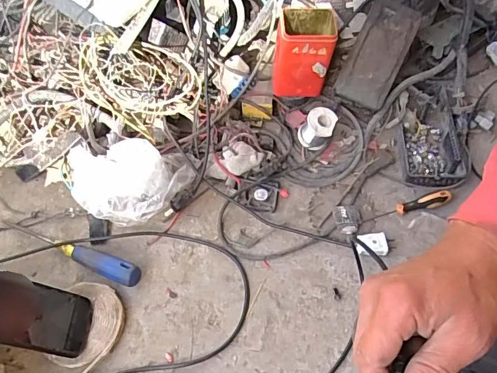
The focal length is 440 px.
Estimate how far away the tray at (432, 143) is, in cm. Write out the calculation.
Edges: (441, 85), (441, 188)
Real size parallel to the image plane ≈ 16.8 cm
Size in pixels = 188 - 85 = 103 px
Depth = focal length × real size / size in pixels = 440 × 16.8 / 103 = 71.8 cm
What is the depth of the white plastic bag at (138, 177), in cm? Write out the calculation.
Edges: (70, 174), (195, 174)
Real size parallel to the image plane ≈ 19.2 cm
Size in pixels = 195 - 70 = 125 px
Depth = focal length × real size / size in pixels = 440 × 19.2 / 125 = 67.6 cm
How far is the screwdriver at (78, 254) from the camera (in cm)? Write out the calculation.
Edges: (8, 226), (141, 279)
Real size parallel to the image plane ≈ 20.9 cm
Size in pixels = √((141 - 8)² + (279 - 226)²) = 143 px
Depth = focal length × real size / size in pixels = 440 × 20.9 / 143 = 64.3 cm
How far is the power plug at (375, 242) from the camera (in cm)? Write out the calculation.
Edges: (356, 246), (389, 246)
Real size parallel to the image plane ≈ 4.9 cm
Size in pixels = 389 - 356 = 33 px
Depth = focal length × real size / size in pixels = 440 × 4.9 / 33 = 65.3 cm
